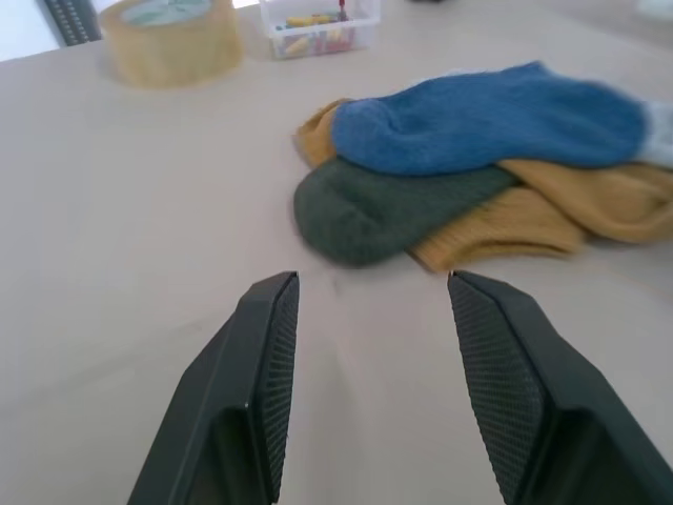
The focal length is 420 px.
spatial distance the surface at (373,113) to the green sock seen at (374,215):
6.9cm
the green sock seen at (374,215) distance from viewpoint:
19.9cm
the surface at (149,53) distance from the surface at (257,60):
9.1cm
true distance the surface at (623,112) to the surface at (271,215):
20.0cm
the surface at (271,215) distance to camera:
22.7cm
